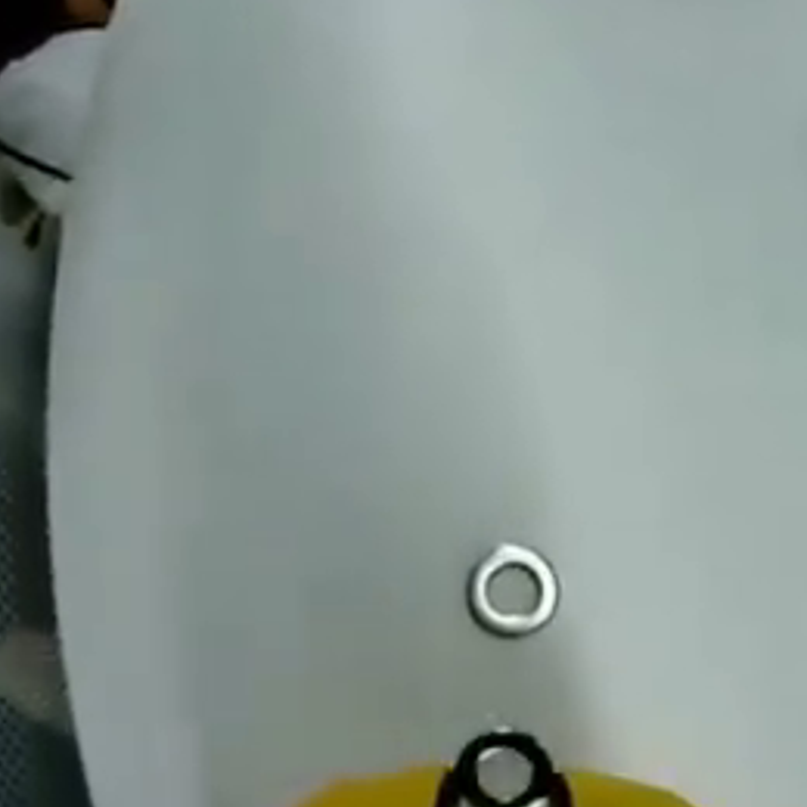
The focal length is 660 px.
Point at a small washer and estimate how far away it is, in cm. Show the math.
Position in the image: (510, 560)
Opposite edges: (482, 625), (544, 563)
Span in pixels = √((544 - 482)² + (625 - 563)²) = 88 px
Actual span ≈ 1.8 cm
Depth = focal length × actual span / span in pixels = 660 × 1.8 / 88 = 13.5 cm
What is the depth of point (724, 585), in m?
0.136
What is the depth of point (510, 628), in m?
0.136
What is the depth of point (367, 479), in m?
0.146
